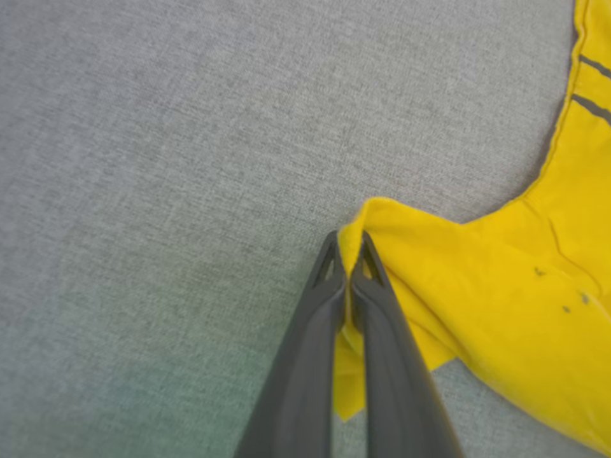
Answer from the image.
Query: How distant is the spot at pixel (583,206) from the spot at pixel (454,103), in inches? Format: JSON
Result: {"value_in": 2.8}
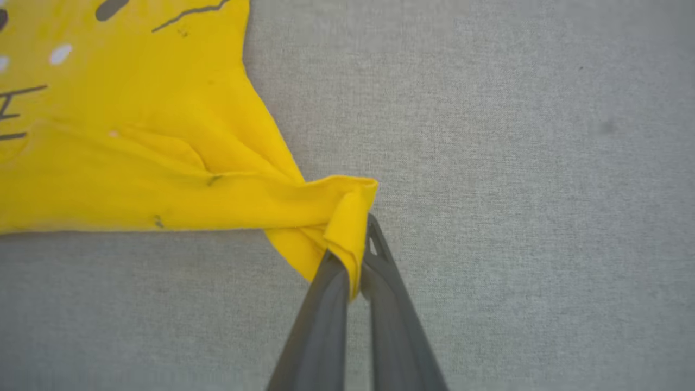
Query: How distant is the spot at pixel (532,49) from the spot at pixel (258,83), in inches? Format: JSON
Result: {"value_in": 7.6}
